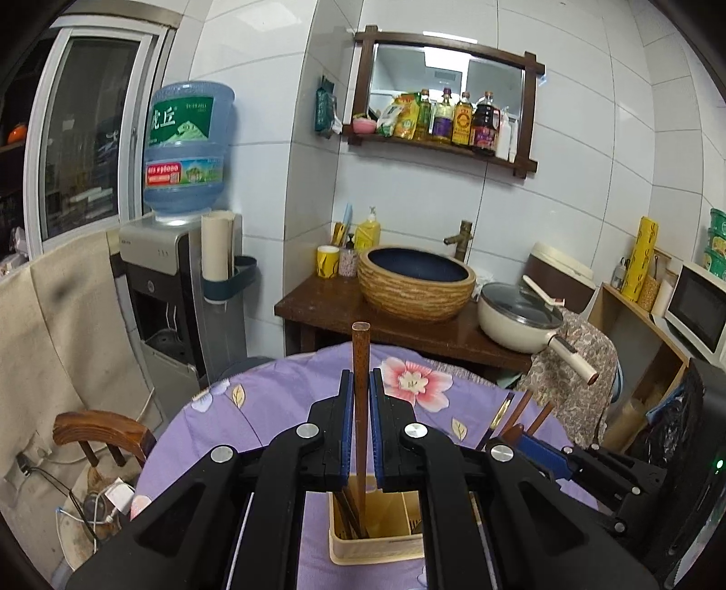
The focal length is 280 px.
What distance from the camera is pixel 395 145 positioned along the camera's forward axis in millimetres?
968

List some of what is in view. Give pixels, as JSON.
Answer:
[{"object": "cream utensil holder", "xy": [377, 552]}]

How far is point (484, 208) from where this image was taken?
3.230 feet

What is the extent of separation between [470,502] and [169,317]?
89.2cm

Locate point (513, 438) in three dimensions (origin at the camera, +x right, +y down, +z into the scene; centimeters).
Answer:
(10.2, 8.9, 15.2)

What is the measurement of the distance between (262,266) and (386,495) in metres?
0.781

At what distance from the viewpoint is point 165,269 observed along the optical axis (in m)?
0.587

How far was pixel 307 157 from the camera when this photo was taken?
79.0 cm

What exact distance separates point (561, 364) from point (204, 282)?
1040 millimetres

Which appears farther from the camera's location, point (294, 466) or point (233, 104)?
point (233, 104)

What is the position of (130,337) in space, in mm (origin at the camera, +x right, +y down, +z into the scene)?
(-834, 117, 740)

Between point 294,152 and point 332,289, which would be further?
point 332,289

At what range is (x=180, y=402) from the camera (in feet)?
2.729

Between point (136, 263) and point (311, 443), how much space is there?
2.792 ft

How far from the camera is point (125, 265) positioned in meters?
0.642

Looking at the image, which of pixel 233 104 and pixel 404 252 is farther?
pixel 404 252

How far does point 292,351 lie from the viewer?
1.016 metres

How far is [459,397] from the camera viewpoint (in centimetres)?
53.5
